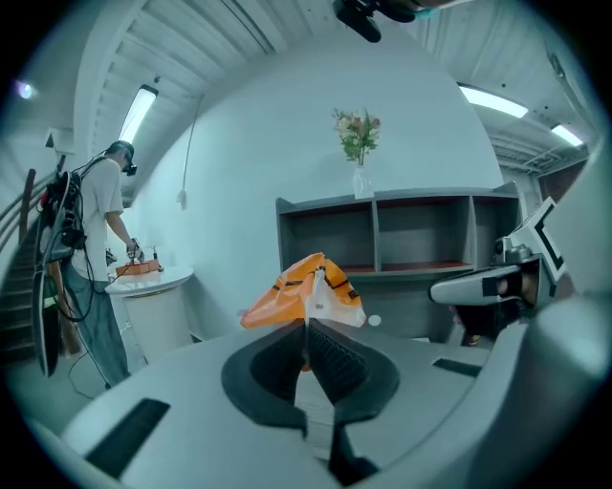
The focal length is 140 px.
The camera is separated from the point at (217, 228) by 803 mm.
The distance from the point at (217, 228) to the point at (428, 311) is 1152 mm.
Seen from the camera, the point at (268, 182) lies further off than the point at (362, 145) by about 264 mm.
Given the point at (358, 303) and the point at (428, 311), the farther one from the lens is the point at (428, 311).
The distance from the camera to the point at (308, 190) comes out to 587 mm.
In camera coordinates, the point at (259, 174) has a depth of 675 mm.
